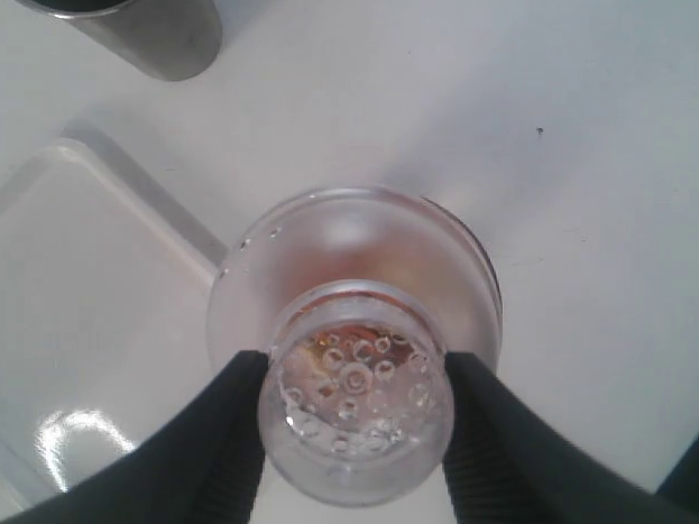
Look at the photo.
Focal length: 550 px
<question>From this vantage point, how far off is point (670, 33)?</question>
<answer>Around 34.4 centimeters</answer>
<question>What's the distance to point (509, 35) from the camera position?</question>
<answer>Around 34.5 centimeters</answer>
<question>What's the depth of point (303, 69) in this frame?</question>
<answer>Around 34.6 centimeters</answer>
<question>Report the depth value at point (537, 272).</question>
<answer>Around 34.3 centimeters</answer>
